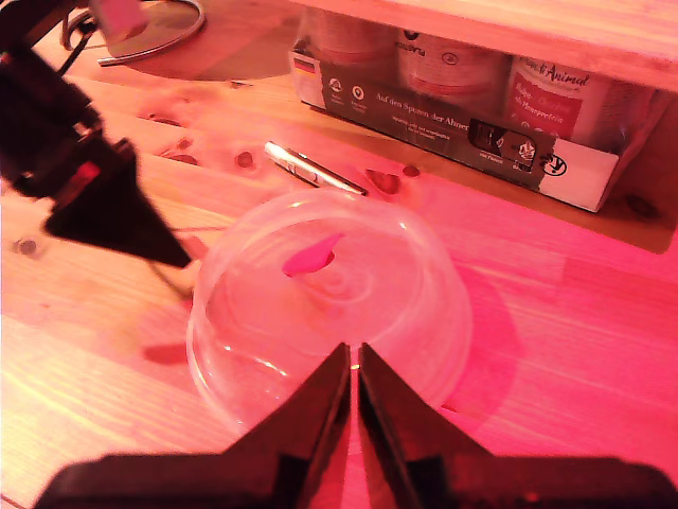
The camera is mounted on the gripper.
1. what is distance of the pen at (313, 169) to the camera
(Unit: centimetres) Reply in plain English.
The camera is 41.5 cm from the pen at (313, 169).
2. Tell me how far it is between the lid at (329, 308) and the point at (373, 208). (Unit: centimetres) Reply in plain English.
Around 9.1 cm.
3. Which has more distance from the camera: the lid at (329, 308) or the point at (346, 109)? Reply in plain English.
That would be the point at (346, 109).
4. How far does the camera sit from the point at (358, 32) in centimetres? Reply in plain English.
Somewhere near 42.4 cm.
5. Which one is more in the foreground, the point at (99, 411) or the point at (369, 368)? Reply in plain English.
The point at (369, 368) is closer to the camera.
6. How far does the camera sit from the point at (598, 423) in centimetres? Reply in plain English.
Somewhere near 27.6 cm.
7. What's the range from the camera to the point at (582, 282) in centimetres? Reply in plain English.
34.1 cm.
